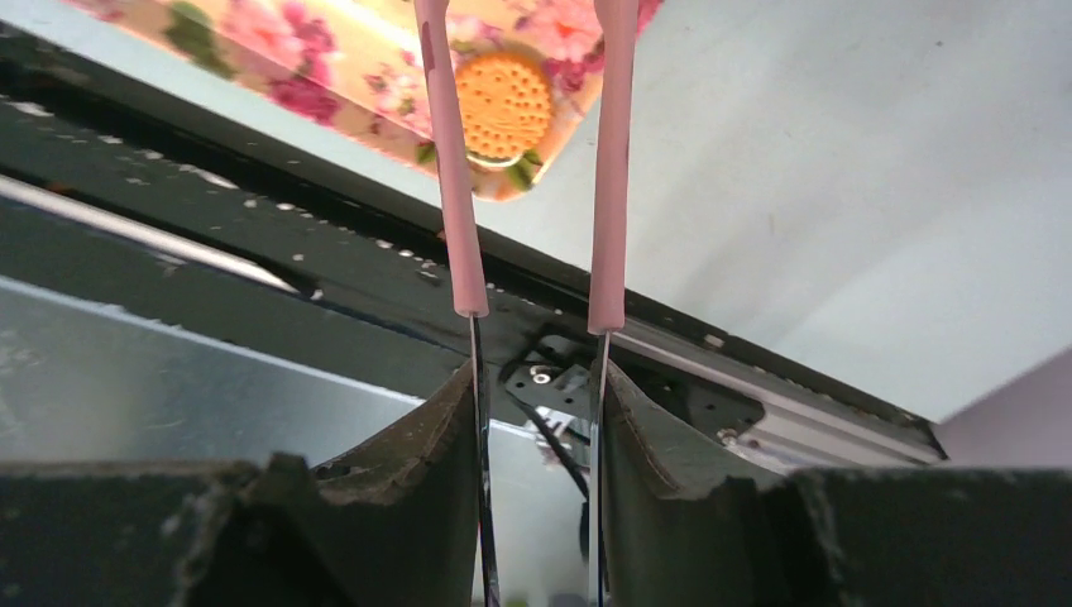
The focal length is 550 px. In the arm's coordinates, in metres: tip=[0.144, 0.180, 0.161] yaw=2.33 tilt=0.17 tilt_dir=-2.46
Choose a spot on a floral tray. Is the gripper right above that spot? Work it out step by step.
Floral tray: at (325, 53)
Going straight down, the gripper lands at: (535, 144)
Offset right in the image ≈ -0.090 m
Offset up in the image ≈ 0.041 m
Image right, in the arm's axes = (cos(yaw), sin(yaw)) = (cos(2.33), sin(2.33)) = (-0.688, 0.725)
Image up, in the arm's axes = (-sin(yaw), cos(yaw)) = (-0.725, -0.688)
Move = offset right × image right + offset up × image up = -0.090 × (-0.688, 0.725) + 0.041 × (-0.725, -0.688) = (0.032, -0.093) m
Target = tip + move = (0.144, 0.180) + (0.032, -0.093) = (0.176, 0.087) m
Length of the move = √(0.032² + (-0.093)²) = 0.098 m
Lined up (within 0.02 m)? 0.098 ≥ 0.02, so no
